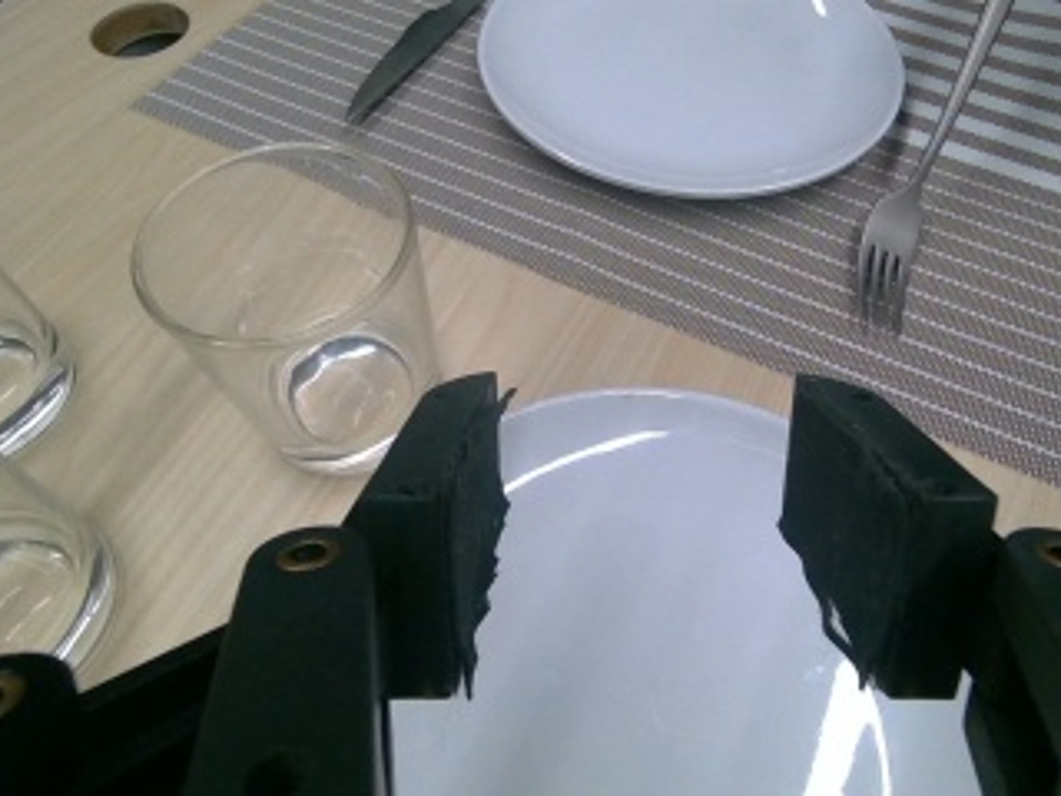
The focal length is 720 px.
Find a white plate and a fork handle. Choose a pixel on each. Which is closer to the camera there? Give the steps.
White plate: pixel (697, 97), depth ~ 34.5 cm
Fork handle: pixel (946, 121), depth ~ 29.7 cm
Depths: 29.7 < 34.5
Answer: fork handle
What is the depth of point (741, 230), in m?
0.31
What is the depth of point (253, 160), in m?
0.21
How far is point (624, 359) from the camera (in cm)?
27.4
